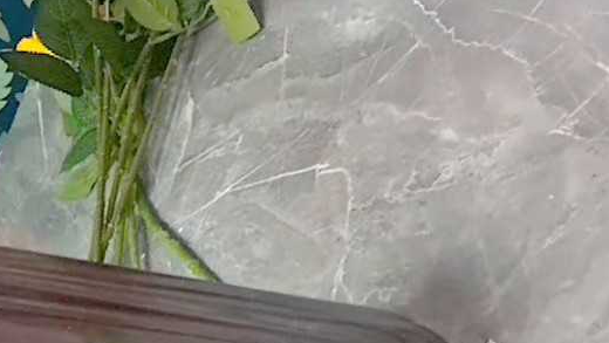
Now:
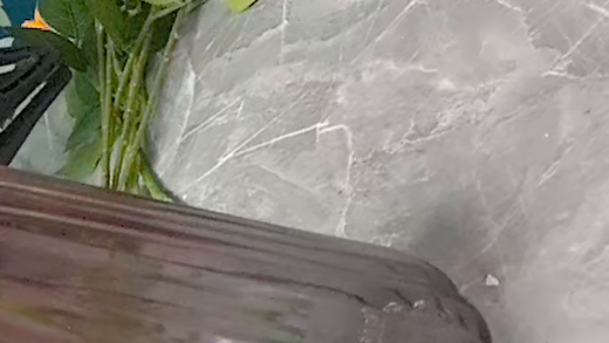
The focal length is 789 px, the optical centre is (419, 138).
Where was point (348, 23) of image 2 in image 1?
[350, 62]
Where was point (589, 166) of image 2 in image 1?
[594, 234]
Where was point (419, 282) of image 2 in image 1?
out of view
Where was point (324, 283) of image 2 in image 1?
out of view
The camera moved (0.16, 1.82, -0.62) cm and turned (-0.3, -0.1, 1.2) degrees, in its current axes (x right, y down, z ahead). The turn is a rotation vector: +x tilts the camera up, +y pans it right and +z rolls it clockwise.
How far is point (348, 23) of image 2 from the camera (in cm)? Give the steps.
Same point in image 1: (350, 62)
Lens distortion: small, but non-square pixels can throw off triangulation
Depth ≈ 40.9 cm
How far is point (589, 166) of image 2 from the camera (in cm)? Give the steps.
Same point in image 1: (594, 234)
Lens distortion: small, but non-square pixels can throw off triangulation
Depth ≈ 26.7 cm
